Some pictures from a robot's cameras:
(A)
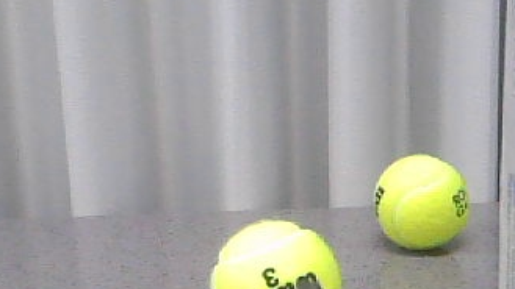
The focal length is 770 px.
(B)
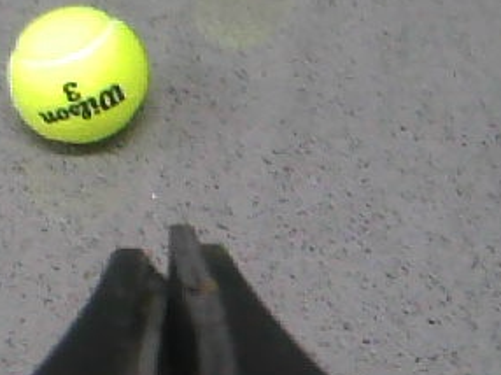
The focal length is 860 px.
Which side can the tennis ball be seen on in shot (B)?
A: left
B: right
A
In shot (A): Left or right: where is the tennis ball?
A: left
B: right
B
